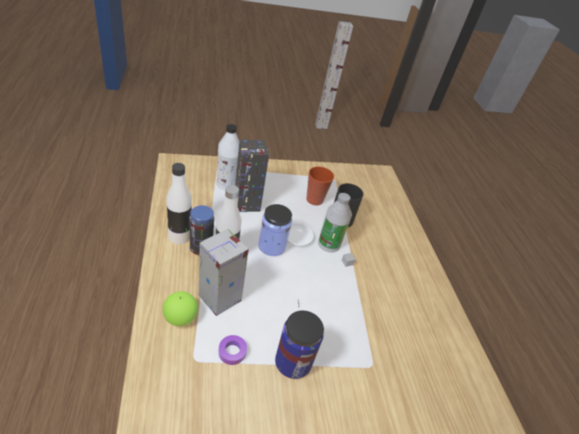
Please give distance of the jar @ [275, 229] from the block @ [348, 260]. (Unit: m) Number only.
0.22
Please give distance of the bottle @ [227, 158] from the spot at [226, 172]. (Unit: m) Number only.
0.05
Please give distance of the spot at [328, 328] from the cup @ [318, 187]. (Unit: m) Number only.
0.44
